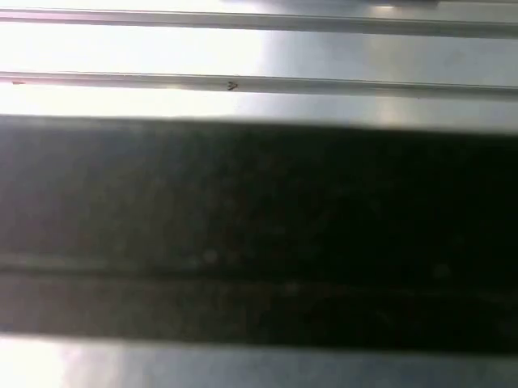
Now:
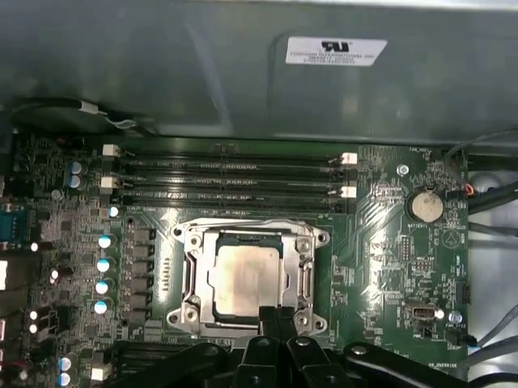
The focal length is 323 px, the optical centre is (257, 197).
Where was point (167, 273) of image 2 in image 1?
out of view
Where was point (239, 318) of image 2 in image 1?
out of view
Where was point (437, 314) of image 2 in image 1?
out of view
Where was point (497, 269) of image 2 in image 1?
out of view
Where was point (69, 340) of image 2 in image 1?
out of view
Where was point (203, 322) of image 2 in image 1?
out of view
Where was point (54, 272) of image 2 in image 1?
out of view
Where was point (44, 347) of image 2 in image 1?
out of view
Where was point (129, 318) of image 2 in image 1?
out of view
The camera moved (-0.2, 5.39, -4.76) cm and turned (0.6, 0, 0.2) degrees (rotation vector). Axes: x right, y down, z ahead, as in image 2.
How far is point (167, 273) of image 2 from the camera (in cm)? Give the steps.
Match in image 1: out of view, so can't triangulate
Estimated depth ≈ 20.7 cm
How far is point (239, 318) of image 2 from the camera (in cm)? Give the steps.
Match in image 1: out of view, so can't triangulate
Estimated depth ≈ 20.3 cm
